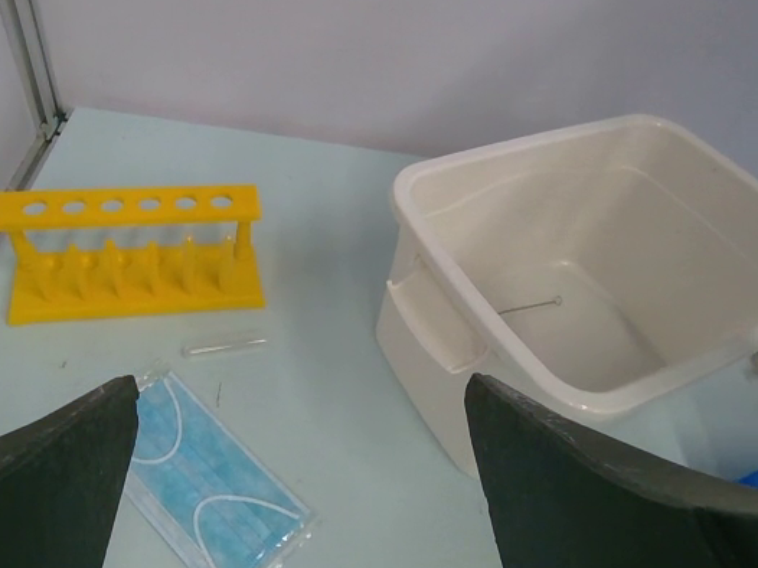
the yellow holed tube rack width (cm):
11.4
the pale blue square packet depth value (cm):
43.3
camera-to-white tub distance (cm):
58.4
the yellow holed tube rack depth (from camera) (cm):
53.3
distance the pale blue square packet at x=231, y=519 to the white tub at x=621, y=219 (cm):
49.0
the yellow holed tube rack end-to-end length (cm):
21.7
